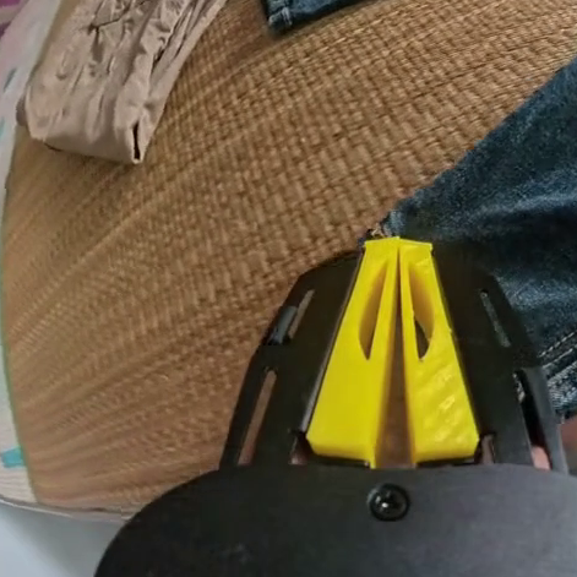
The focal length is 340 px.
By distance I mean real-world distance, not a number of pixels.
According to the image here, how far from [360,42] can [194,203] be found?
226 millimetres

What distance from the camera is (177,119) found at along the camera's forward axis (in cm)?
37.5

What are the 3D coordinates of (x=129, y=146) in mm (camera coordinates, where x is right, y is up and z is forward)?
(-184, 145, 352)

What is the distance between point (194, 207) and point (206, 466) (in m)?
0.237

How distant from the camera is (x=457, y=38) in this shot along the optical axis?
0.745 feet

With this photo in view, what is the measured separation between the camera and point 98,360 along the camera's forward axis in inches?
15.38

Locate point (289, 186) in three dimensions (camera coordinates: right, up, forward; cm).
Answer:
(-0.1, 8.5, 28.6)

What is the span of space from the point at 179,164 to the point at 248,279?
0.162 m

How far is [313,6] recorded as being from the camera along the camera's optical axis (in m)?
0.289

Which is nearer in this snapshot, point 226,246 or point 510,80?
point 510,80

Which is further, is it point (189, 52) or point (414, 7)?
point (189, 52)

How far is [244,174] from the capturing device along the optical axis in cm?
31.2

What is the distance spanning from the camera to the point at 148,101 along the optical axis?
0.364 metres

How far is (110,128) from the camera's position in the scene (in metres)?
0.357

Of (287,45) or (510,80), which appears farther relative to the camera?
(287,45)

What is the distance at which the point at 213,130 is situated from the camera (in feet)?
1.117

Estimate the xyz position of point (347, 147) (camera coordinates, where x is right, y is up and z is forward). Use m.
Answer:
(0.044, 0.115, 0.265)

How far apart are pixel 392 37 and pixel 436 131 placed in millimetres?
119

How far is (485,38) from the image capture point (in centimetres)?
21.4

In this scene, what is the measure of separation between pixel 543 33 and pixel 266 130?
27.5cm

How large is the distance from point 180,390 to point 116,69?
0.415 meters
